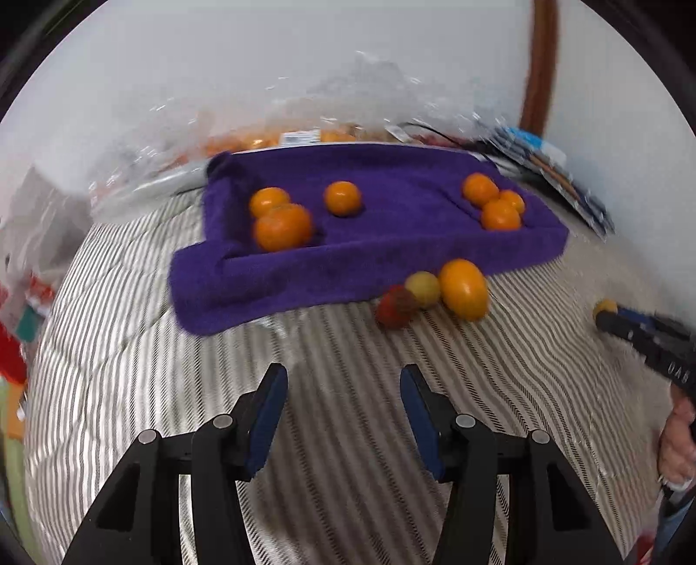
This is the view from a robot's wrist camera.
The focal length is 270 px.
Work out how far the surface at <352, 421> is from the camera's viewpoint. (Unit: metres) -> approximately 0.119 metres
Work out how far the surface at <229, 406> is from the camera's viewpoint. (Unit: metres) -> approximately 0.119 metres
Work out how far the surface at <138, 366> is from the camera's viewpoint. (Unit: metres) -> approximately 0.126 metres
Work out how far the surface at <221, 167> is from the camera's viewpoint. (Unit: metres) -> approximately 0.202 metres
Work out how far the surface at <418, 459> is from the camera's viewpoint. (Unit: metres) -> approximately 0.107 metres
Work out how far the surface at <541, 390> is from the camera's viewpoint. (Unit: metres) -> approximately 0.127 metres
